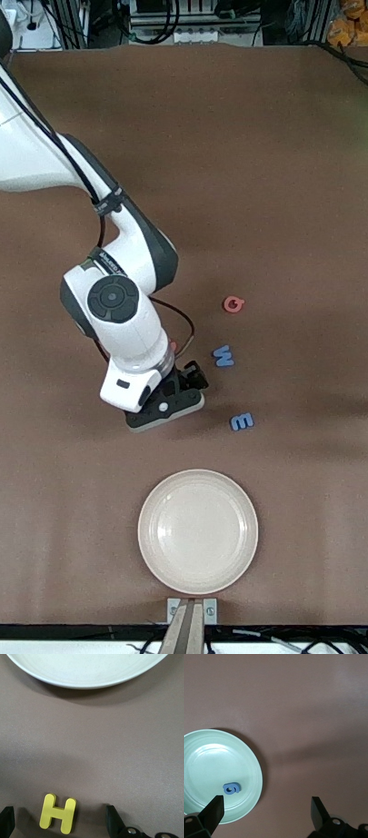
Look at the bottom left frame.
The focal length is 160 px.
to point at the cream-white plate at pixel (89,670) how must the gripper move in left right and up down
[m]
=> 0.032 m to the right and 0.146 m up.
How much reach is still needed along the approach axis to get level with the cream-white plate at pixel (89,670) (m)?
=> 0.020 m.
